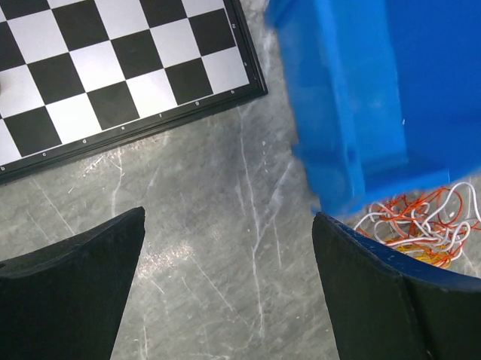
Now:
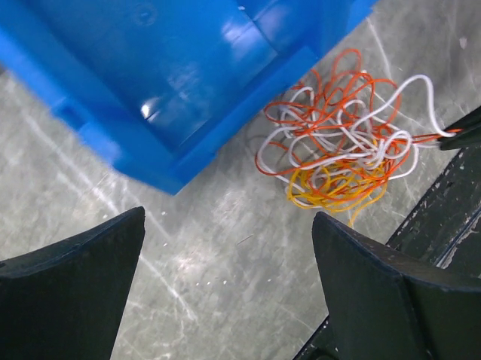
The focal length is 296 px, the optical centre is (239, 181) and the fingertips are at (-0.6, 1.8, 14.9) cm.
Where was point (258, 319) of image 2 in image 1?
[304, 358]
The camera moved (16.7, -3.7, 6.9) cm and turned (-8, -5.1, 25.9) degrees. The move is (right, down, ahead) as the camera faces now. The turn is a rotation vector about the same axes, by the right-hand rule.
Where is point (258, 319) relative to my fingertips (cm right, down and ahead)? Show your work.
In image 1: (304, 358)
Lens distortion: small
With the camera's turn undone = (304, 358) rotated by (8, 5.1, -25.9) degrees = (387, 263)
Parallax in x = 387 - 258 = 129 px
Pixels from centre = 387 - 239 = 148 px
Depth = (focal length * move right - pixels from centre * move ahead) / parallax = (296 * 16.7 - 148 * 6.9) / 129 = (4943.2 - 1021.2) / 129 = 3922 / 129 = 30.4 cm
Right of the camera = (x - centre x) * depth / focal length = (258 - 239) * 30.4 / 296 = 2.0 cm
Down from the camera = (y - centre y) * depth / focal length = (319 - 181) * 30.4 / 296 = 14.2 cm
From the fingertips = (right, down, depth) - fingertips = (2.0, 14.2, 30.4) - (-0.6, 1.8, 14.9) = (2.6, 12.4, 15.5) cm
Between the fingers? no
